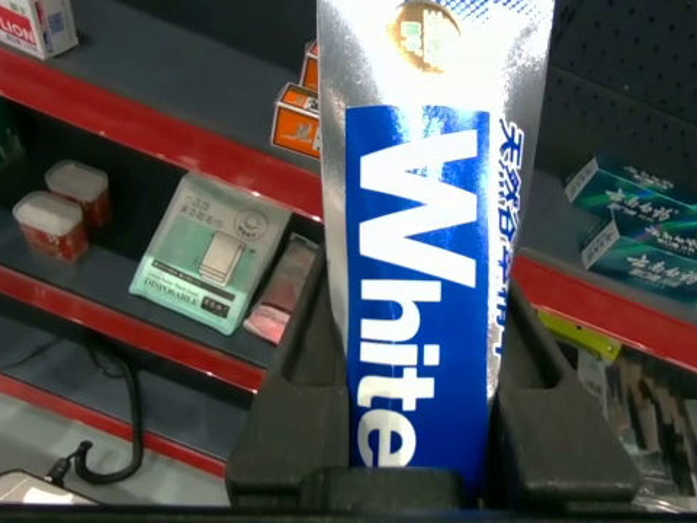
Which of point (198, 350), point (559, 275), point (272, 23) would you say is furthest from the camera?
point (198, 350)

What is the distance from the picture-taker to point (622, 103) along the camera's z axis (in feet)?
1.969

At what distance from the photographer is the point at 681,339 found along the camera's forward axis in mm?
420

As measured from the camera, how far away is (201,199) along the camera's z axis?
755 millimetres

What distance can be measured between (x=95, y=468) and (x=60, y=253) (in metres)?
0.530

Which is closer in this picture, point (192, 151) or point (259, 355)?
point (192, 151)

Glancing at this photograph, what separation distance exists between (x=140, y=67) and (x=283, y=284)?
42.7cm

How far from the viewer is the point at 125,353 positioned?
1078 millimetres

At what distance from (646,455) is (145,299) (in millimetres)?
826

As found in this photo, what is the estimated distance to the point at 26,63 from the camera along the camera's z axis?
41.3 cm

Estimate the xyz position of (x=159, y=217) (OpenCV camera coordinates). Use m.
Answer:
(-0.340, -0.079, 0.858)

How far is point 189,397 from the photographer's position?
3.528ft

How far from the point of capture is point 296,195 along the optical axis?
0.416 metres

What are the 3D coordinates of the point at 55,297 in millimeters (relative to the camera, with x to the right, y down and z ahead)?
(-456, 55, 750)

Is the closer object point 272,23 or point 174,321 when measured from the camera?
point 272,23

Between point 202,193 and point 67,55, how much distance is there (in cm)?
33.7

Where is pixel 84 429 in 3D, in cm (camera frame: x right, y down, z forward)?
(-57.8, 36.7, 105.3)

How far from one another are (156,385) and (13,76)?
79.7cm

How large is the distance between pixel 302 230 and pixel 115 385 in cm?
55.2

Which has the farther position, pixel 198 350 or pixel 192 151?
pixel 198 350

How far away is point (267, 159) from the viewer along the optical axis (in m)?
0.408

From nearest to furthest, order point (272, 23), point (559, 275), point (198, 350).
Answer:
point (559, 275) → point (272, 23) → point (198, 350)

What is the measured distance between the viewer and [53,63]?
0.418m
